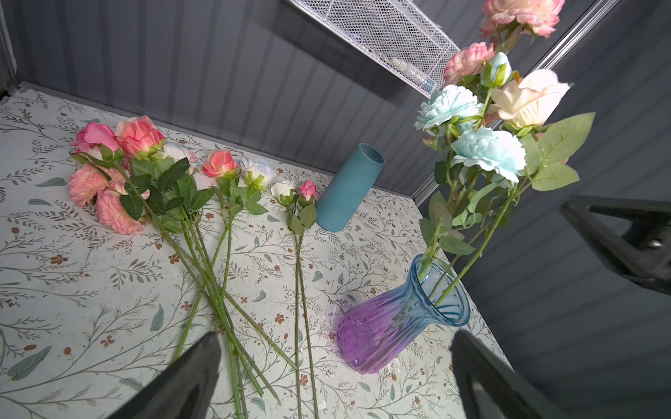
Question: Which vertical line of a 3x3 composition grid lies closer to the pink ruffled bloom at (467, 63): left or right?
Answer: Right

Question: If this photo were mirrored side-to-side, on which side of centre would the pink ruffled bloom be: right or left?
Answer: Left

